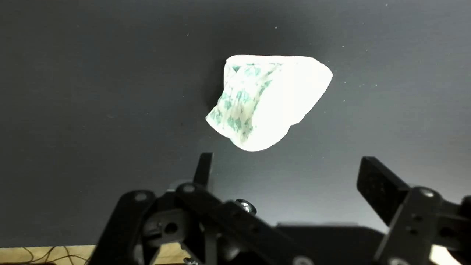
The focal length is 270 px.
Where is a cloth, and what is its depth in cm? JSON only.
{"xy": [275, 85], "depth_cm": 32.1}
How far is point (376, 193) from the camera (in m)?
0.141
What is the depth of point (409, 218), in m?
0.091
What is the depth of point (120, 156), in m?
0.496
